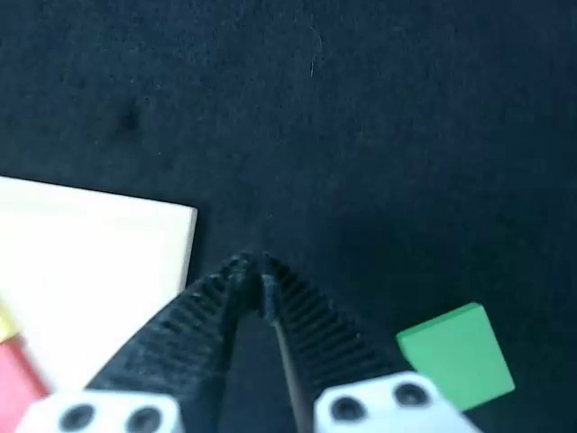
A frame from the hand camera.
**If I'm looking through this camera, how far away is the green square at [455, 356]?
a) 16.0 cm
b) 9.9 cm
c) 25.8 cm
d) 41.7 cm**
a

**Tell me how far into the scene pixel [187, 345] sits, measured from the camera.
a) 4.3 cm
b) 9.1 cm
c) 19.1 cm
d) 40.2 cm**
b

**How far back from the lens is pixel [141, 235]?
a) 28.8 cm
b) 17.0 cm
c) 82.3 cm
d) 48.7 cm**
b

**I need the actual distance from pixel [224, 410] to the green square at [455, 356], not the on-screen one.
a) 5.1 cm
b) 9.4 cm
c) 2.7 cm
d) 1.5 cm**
b

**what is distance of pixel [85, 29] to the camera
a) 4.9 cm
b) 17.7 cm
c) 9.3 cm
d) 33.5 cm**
b

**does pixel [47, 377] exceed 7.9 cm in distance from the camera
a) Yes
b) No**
a

